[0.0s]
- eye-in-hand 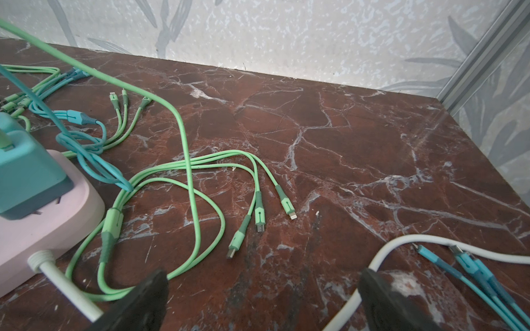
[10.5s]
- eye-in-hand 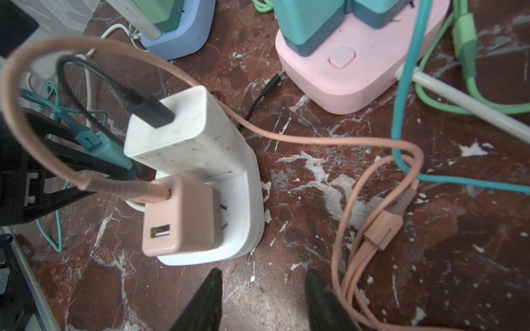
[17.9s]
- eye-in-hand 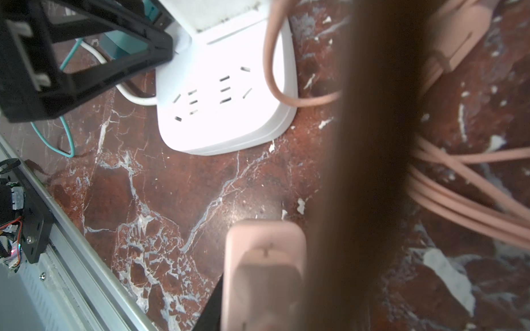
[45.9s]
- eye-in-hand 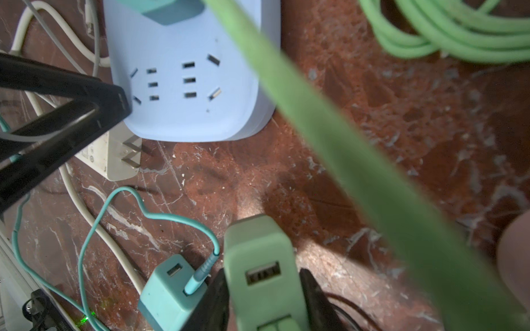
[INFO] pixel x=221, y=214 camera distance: 5.4 in
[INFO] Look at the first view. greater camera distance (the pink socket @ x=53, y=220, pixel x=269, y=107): pixel x=269, y=107
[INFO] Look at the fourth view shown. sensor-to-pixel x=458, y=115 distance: 3.2 in
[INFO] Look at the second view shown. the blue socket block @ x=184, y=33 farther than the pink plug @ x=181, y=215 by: 5.0 in
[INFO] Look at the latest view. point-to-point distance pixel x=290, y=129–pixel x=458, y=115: 2.8 in
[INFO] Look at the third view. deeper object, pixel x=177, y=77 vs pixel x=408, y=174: pixel x=177, y=77
